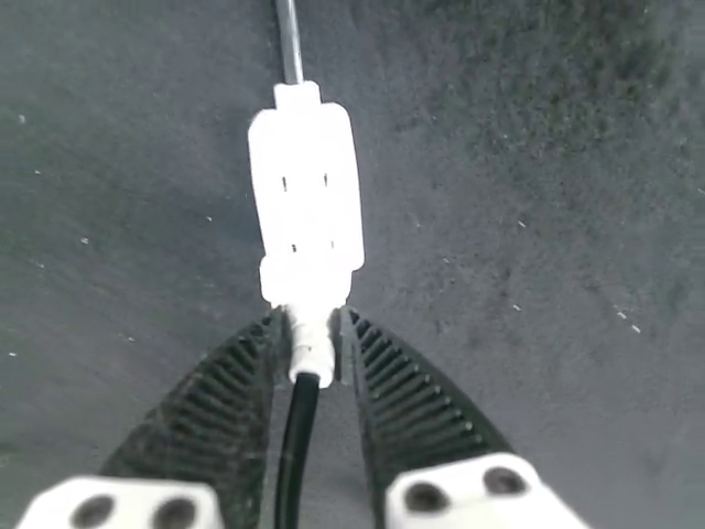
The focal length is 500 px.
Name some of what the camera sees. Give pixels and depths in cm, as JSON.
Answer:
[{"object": "white plug", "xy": [310, 355], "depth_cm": 12.6}, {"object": "socket", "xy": [306, 193], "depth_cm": 14.3}]

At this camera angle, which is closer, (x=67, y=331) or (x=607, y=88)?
(x=607, y=88)

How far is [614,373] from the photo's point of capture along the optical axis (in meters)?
0.218

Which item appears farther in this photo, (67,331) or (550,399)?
(550,399)

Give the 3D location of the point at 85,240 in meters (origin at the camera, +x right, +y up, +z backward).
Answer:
(-0.086, 0.006, -0.165)

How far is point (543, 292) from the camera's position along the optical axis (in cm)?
19.2

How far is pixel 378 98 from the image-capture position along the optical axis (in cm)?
14.9

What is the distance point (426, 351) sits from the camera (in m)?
0.203

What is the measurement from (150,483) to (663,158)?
174 mm

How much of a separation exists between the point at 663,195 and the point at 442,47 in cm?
9.5

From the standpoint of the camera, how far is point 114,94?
14.2 centimetres

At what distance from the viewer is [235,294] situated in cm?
18.2

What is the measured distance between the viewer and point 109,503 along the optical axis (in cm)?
7.2

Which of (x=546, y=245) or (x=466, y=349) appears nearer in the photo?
(x=546, y=245)

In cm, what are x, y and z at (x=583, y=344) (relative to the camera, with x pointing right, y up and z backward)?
(9.8, -3.6, -20.8)

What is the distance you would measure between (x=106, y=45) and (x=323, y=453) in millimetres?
184

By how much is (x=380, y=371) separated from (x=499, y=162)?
88 millimetres

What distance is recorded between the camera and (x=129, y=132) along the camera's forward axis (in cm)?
14.8
